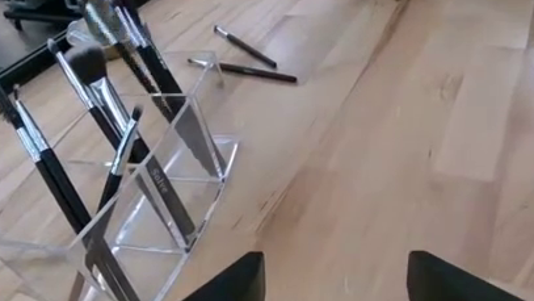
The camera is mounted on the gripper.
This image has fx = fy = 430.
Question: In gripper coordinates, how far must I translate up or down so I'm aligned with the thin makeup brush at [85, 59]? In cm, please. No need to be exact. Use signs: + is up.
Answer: 5

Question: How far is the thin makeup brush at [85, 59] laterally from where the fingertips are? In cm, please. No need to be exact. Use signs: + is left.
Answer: 15

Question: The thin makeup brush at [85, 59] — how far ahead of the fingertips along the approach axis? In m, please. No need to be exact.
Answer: 0.18

